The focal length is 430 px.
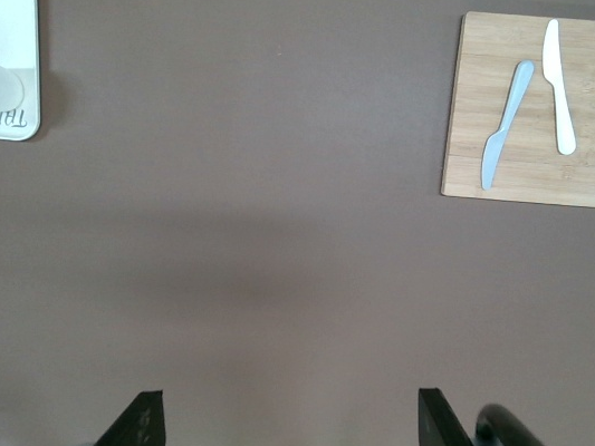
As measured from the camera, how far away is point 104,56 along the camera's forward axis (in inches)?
23.82

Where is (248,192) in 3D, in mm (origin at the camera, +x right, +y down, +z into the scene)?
(-69, -43, 622)

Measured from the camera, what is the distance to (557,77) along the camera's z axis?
56.4cm

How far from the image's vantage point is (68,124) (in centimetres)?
62.2

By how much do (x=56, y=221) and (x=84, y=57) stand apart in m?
0.235

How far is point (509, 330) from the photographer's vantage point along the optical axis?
628mm

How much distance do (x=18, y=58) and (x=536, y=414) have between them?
91.8 centimetres

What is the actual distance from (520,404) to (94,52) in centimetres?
81.0

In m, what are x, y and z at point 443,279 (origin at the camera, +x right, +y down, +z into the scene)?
(0.215, 0.083, 0.623)

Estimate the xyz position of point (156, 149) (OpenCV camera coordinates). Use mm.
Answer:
(-197, -102, 620)

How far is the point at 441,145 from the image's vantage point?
59.4cm

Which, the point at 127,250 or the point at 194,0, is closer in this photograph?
the point at 194,0

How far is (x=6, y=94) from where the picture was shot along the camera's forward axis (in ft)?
1.931

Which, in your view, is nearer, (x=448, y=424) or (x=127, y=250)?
(x=448, y=424)

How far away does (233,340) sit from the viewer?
2.158ft

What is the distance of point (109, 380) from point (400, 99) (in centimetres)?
60.9

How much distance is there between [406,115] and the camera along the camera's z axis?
1.940 feet

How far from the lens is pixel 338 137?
60.2cm

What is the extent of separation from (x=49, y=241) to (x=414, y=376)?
1.917 feet

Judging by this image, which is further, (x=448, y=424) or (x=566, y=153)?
(x=566, y=153)

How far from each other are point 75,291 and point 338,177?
1.410 ft
